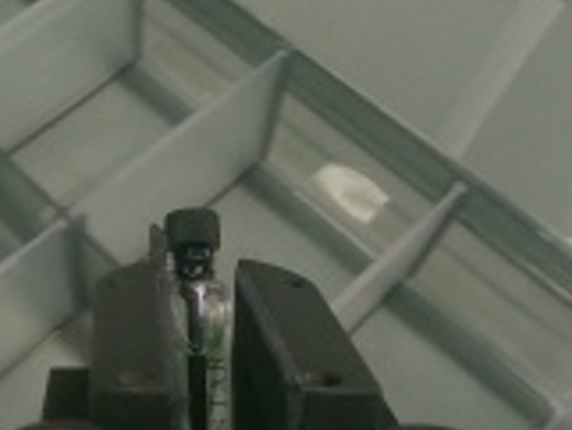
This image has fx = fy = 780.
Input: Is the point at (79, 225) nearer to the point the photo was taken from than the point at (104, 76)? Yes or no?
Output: Yes.
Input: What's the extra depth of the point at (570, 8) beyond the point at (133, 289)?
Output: Just about 16.4 centimetres.
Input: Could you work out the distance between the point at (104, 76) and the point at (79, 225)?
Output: Around 7.9 centimetres, point to point.
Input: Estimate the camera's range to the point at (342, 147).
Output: 21.7 centimetres or so.
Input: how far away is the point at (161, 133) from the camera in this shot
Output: It's roughly 21.2 centimetres from the lens.
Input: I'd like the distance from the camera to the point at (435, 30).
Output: That's 24.6 centimetres.
